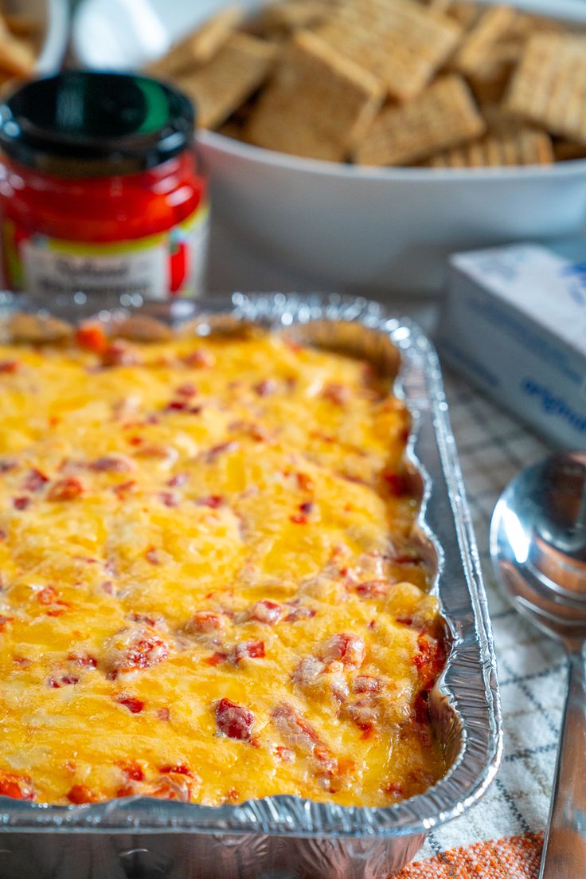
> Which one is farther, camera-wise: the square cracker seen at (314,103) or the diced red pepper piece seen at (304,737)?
square cracker
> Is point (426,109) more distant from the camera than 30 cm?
yes
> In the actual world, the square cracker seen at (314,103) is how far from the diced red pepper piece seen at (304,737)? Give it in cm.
26.6
